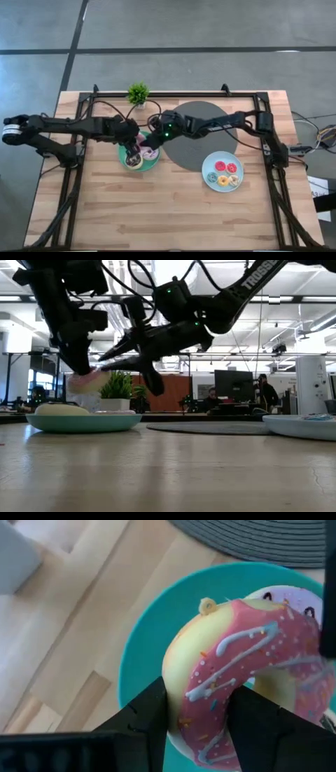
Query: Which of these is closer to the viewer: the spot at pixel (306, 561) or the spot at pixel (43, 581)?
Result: spot at pixel (306, 561)
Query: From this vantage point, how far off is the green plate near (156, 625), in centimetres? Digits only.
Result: 20.1
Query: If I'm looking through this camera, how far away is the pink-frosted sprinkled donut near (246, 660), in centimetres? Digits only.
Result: 8.3
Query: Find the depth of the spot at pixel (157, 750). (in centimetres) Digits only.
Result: 7.4
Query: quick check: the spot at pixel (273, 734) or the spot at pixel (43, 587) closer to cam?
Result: spot at pixel (273, 734)
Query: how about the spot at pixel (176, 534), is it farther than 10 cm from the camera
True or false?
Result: true
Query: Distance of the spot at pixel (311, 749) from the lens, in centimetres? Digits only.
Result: 4.8
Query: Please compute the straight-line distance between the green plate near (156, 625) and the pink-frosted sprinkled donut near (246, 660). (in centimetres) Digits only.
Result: 12.7
